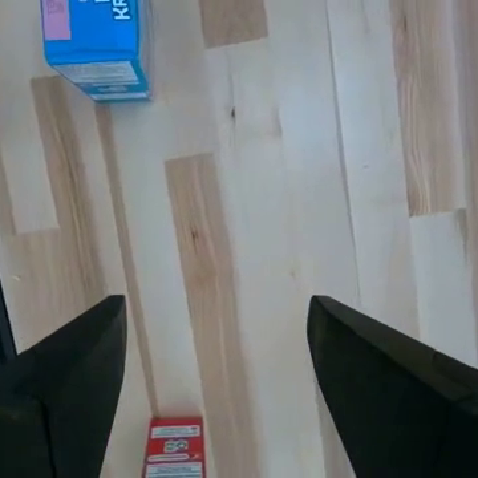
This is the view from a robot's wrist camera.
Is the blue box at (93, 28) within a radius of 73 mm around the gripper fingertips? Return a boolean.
False
